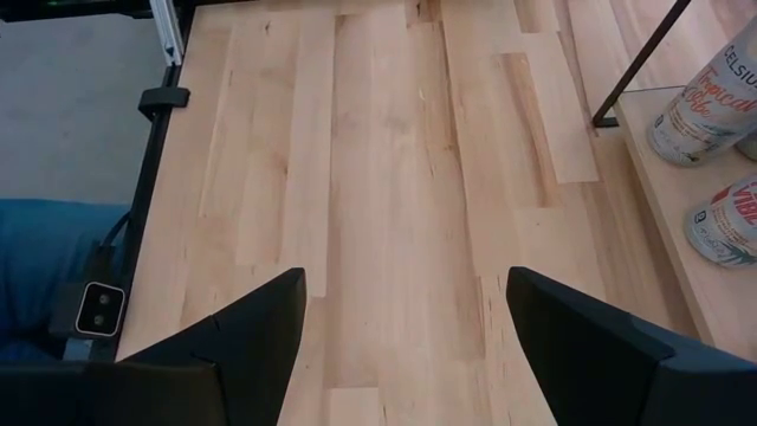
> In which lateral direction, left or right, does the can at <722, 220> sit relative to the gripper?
right
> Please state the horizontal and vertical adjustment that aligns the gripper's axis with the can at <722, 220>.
right: 23.7 cm, then down: 4.3 cm
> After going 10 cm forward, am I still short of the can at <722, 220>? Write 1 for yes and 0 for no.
1
